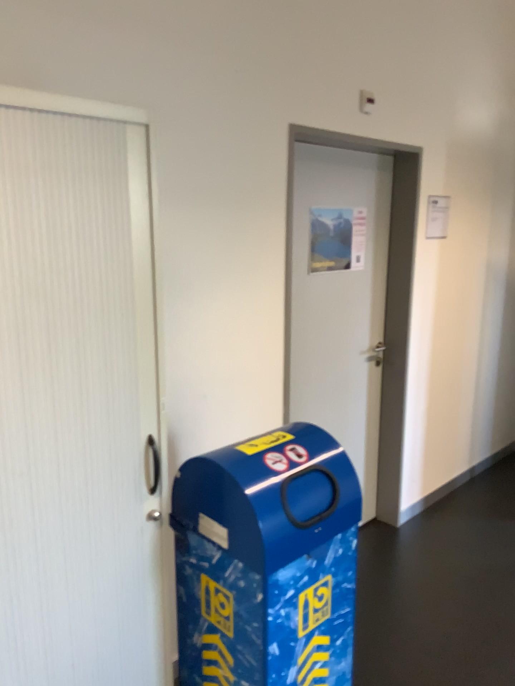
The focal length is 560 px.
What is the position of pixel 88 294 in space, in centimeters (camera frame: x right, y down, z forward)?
(-35, -8, 117)

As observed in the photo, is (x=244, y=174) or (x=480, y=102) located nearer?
(x=244, y=174)

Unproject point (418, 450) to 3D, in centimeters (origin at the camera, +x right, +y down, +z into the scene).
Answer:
(94, 67, 327)

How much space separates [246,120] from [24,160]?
1.09m

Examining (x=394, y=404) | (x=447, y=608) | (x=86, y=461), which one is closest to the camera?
(x=86, y=461)

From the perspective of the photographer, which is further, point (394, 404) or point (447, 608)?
point (394, 404)

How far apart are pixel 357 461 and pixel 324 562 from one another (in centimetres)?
166

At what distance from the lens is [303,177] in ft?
7.86

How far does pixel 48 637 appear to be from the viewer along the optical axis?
48.4 inches

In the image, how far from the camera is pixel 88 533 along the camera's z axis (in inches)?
49.7

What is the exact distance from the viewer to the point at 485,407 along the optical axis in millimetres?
3760

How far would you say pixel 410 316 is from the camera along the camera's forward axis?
2986 mm

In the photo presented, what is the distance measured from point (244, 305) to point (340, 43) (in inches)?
44.9

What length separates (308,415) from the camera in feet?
8.87

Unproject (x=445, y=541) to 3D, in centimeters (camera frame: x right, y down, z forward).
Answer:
(100, 109, 297)

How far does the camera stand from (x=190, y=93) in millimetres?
1784

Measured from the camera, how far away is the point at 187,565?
60.9 inches

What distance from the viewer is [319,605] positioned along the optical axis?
1.50 metres

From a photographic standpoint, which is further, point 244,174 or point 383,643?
point 383,643

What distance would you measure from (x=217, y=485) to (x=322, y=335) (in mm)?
1387

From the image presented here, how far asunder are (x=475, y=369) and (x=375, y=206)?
1390 millimetres

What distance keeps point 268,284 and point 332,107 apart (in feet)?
2.55

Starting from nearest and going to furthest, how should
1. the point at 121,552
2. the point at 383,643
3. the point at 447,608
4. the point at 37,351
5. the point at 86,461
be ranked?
1. the point at 37,351
2. the point at 86,461
3. the point at 121,552
4. the point at 383,643
5. the point at 447,608
